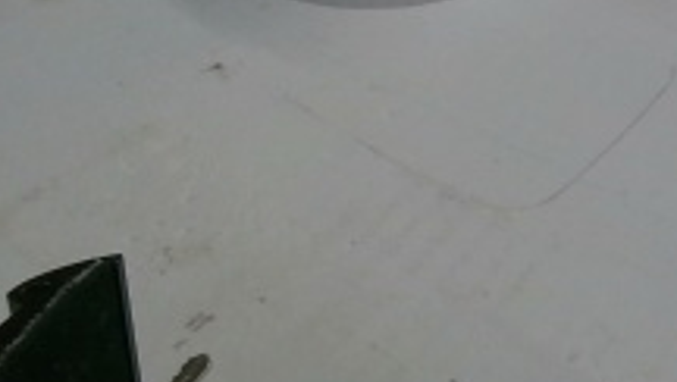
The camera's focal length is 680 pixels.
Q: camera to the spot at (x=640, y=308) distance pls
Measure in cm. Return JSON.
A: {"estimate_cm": 21.3}
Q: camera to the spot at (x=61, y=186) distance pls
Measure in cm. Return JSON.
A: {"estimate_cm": 27.2}
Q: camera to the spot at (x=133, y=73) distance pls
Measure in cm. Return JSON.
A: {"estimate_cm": 32.8}
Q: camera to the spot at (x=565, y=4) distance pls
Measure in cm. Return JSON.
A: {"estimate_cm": 35.1}
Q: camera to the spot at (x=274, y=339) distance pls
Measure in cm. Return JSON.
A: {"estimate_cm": 21.3}
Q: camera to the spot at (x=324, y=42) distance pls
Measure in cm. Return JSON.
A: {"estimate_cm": 33.8}
